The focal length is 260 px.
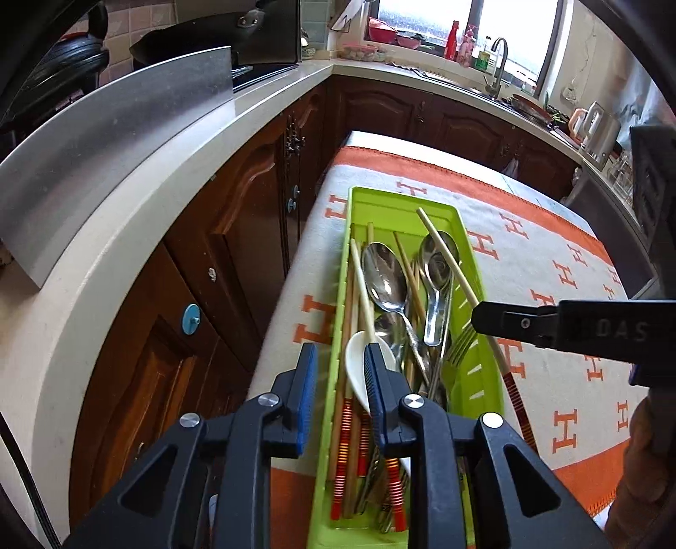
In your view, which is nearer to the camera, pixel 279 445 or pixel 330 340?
pixel 279 445

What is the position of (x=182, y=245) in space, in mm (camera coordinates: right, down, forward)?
(-158, -42, 230)

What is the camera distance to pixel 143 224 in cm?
14.3

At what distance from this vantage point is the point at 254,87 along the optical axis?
341mm

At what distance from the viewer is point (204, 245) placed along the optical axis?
0.278 metres

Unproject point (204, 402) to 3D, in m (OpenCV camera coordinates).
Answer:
(-0.195, 0.171, 0.321)

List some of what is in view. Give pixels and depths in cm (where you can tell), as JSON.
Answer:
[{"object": "dark cabinets", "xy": [237, 237], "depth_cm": 37.6}, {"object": "white ceramic spoon", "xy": [359, 359]}, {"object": "fork", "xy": [459, 342], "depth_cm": 18.2}]

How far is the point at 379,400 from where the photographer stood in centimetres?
8.2

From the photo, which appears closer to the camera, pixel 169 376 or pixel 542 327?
pixel 542 327

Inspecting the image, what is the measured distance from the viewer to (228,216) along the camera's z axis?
0.333 metres

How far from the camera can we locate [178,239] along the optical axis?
0.726 feet

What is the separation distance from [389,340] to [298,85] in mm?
479

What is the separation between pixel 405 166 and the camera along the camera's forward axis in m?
0.384

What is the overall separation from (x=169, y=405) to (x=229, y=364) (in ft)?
0.583

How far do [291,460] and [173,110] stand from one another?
0.336 metres

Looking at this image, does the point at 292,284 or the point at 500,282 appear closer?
the point at 292,284

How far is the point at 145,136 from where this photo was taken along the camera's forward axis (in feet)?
0.532

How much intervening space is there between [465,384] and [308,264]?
0.174 m
